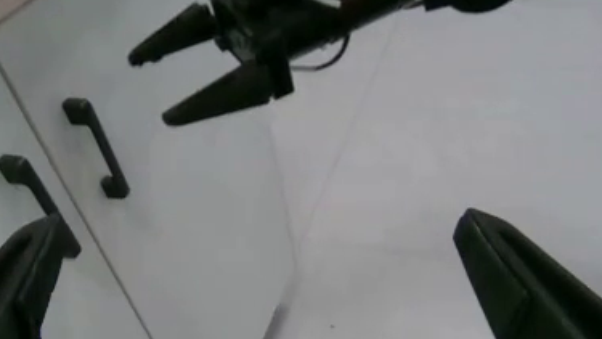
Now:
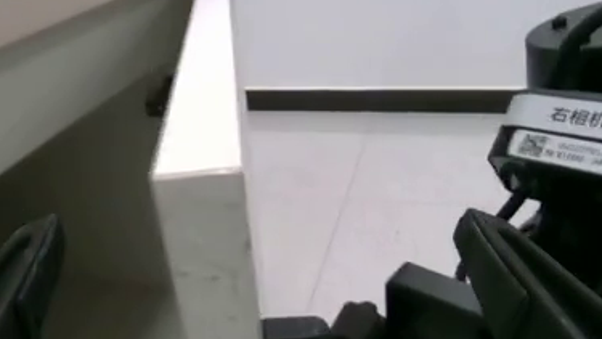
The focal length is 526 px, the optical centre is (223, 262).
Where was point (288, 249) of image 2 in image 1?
[322, 115]
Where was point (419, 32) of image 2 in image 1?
out of view
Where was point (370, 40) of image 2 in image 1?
out of view
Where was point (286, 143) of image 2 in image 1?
hidden
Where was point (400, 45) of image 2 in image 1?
out of view
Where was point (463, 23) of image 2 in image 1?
out of view
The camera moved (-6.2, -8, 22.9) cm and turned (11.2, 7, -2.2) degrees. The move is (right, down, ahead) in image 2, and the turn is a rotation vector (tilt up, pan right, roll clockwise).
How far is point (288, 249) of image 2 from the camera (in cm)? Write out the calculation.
Same point in image 1: (322, 115)
Lens distortion: small
Without the rotation = (322, 115) rotated by (-11.2, -7, 2.2) degrees = (258, 225)
Parallax in x = 258 - 288 = -30 px
Pixels from centre = 258 - 223 = 35 px
Depth = (focal length * move right - pixels from centre * move ahead) / parallax = (526 * (-6.2) - 35 * 22.9) / (-30) = (-3261.2 - 801.5) / (-30) = -4062.7 / (-30) = 135.4 cm
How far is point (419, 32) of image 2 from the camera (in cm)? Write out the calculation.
Same point in image 1: out of view, so can't triangulate
Depth: about 174.2 cm
